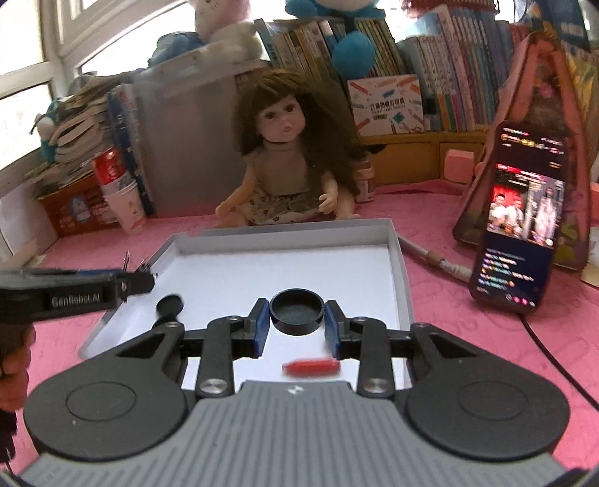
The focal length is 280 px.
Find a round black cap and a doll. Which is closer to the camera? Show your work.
Round black cap: at (297, 311), depth: about 14.7 cm
Doll: at (285, 165), depth: about 38.4 cm
Comparison: 14.7 < 38.4
Closer: round black cap
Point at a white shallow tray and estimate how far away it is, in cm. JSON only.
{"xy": [403, 270], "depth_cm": 23.5}
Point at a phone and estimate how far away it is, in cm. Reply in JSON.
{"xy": [520, 221], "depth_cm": 18.5}
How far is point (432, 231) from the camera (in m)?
0.326
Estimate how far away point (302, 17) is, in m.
0.373
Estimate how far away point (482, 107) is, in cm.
37.1
